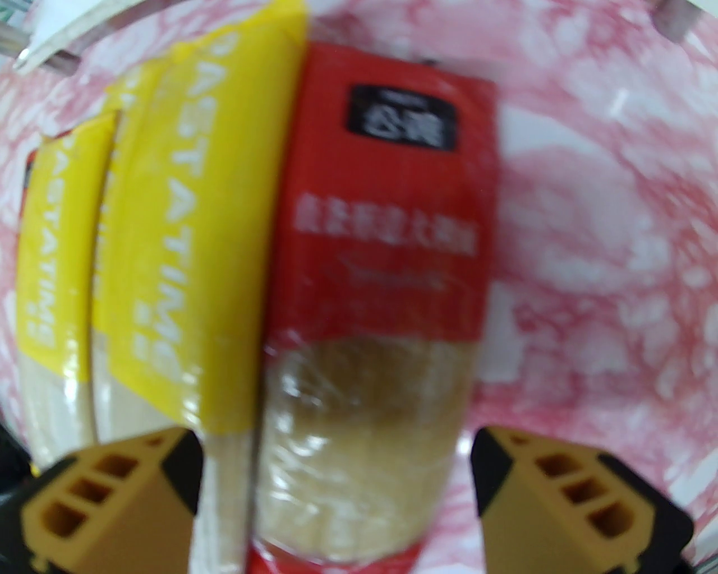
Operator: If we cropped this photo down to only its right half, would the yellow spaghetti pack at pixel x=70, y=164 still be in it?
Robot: No
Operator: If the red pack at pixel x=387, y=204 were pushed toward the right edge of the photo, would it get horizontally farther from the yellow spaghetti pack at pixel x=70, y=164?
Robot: Yes
